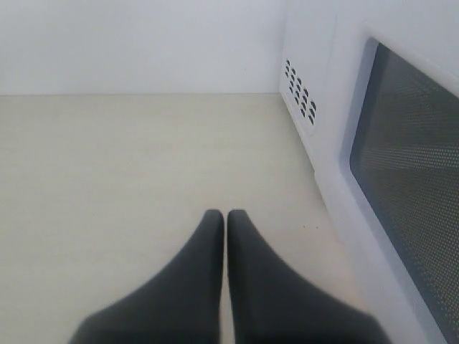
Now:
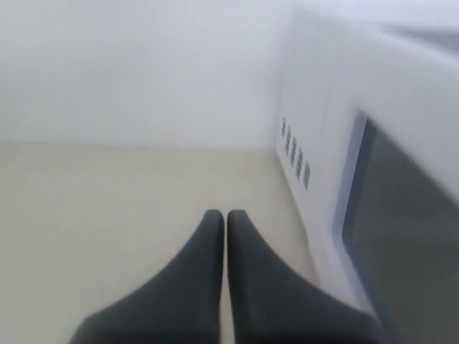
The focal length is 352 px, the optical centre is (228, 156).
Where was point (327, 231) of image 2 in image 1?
[335, 164]
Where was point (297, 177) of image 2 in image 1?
[303, 114]
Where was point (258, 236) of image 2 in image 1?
on the gripper
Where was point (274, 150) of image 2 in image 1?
[278, 93]
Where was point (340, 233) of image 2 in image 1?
[348, 164]
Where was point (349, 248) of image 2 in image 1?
[358, 177]
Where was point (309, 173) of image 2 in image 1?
[315, 109]
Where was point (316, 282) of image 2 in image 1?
[325, 215]
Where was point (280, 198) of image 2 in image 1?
[286, 139]
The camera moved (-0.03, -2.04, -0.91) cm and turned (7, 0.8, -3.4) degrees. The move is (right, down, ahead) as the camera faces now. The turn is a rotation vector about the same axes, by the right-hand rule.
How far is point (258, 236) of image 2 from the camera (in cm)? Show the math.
In image 1: it moves with the camera, so can't triangulate
Estimated depth ≈ 9.5 cm
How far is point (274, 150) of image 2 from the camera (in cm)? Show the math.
In image 1: (278, 93)
Lens distortion: small
Corrected for the turn = (278, 93) rotated by (-7, -0.8, 3.4) degrees = (275, 140)
Shift in y = 140 - 150 = -10 px
Pixels from centre = 140 - 156 = -16 px
Depth = (focal length * move down - pixels from centre * move ahead) / shift = (352 * (-2.04) - (-16) * (-0.91)) / (-10) = (-718.08 - 14.56) / (-10) = -732.64 / (-10) = 73.3 cm
